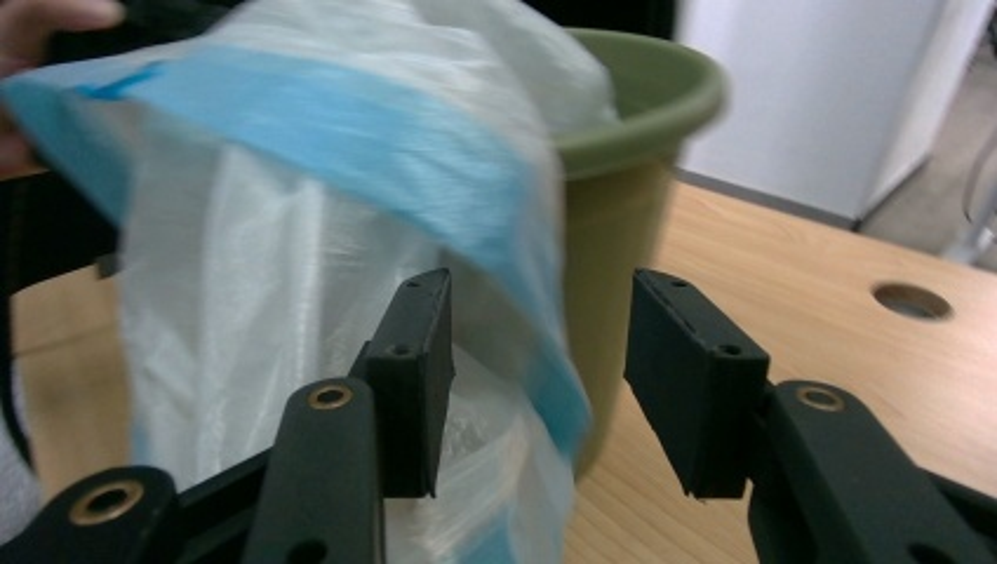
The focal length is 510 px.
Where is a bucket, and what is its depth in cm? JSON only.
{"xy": [617, 158], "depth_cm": 15.1}
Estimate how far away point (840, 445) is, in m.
0.058
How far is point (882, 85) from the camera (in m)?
1.441
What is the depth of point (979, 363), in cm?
32.9
